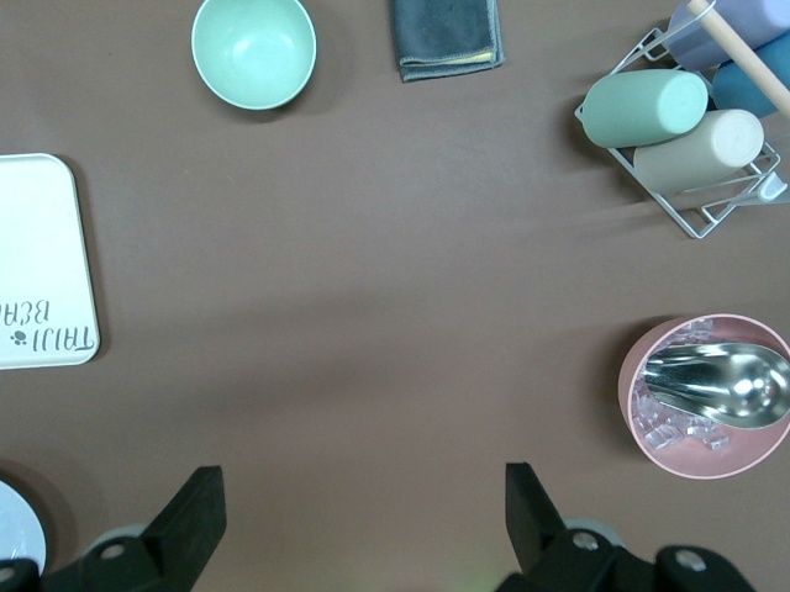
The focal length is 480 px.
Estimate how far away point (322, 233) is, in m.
0.599
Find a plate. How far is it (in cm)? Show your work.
Position in the image: (47, 313)
Edges: (49, 156), (49, 365)
Span in the image = 365 - 156 = 209 px
True span ≈ 26.8 cm
Depth = focal length × true span / span in the image = 480 × 26.8 / 209 = 61.6 cm
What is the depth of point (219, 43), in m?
0.540
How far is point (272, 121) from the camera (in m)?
0.578
